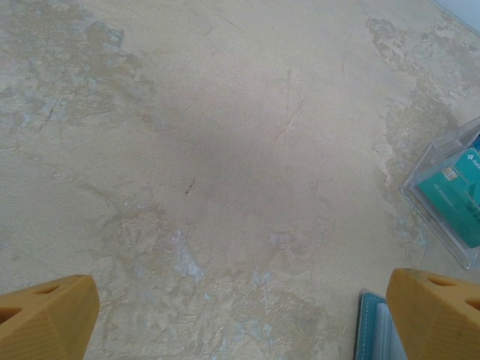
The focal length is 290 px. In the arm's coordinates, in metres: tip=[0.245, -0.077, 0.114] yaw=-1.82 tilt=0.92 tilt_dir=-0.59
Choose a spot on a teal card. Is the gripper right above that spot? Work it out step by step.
Teal card: pixel (457, 198)
Spot straight below the gripper: (172, 291)
Offset right in the picture ≈ 0.256 m
Offset up in the picture ≈ 0.085 m
Picture right, in the arm's axes = (cos(yaw), sin(yaw)) = (cos(-1.82), sin(-1.82)) = (-0.247, -0.969)
Picture up, in the arm's axes = (-sin(yaw), cos(yaw)) = (0.969, -0.247)
Move = offset right × picture right + offset up × picture up = 0.256 × (-0.247, -0.969) + 0.085 × (0.969, -0.247) = (0.019, -0.269) m
New position = tip + move = (0.245, -0.077) + (0.019, -0.269) = (0.264, -0.346) m
Length of the move = √(0.019² + (-0.269)²) = 0.270 m
Lined up (within 0.02 m)? 0.270 ≥ 0.02, so no
